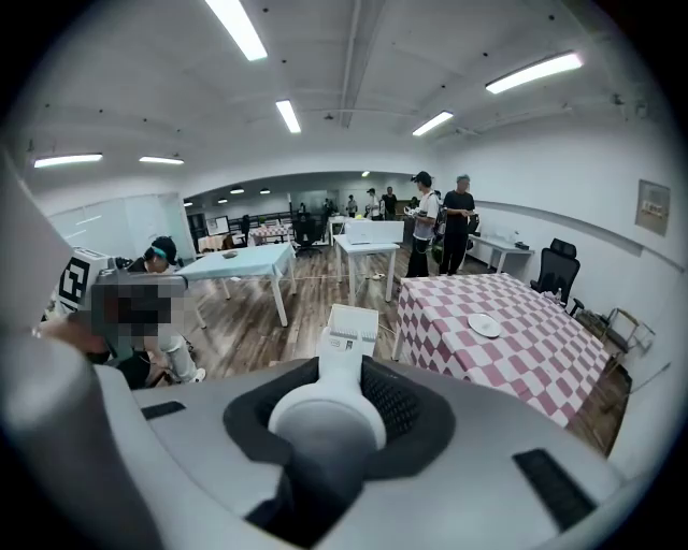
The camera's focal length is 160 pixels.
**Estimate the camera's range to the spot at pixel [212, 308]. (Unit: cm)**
197

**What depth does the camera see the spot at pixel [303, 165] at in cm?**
368

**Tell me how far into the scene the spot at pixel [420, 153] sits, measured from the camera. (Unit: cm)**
365

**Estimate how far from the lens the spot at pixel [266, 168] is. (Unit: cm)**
357

